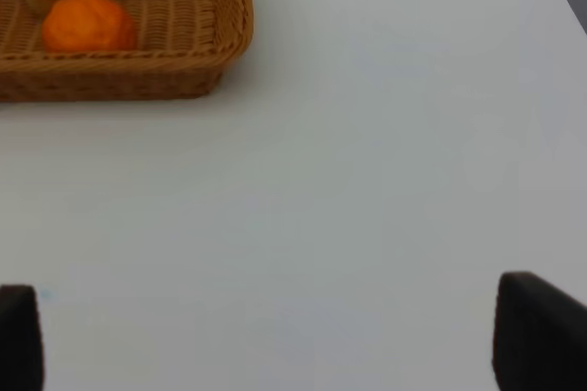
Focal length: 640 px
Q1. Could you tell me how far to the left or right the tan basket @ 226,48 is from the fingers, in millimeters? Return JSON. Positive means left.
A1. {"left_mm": 17}

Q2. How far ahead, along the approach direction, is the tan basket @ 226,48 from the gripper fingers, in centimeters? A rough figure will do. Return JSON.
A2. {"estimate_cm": 38}

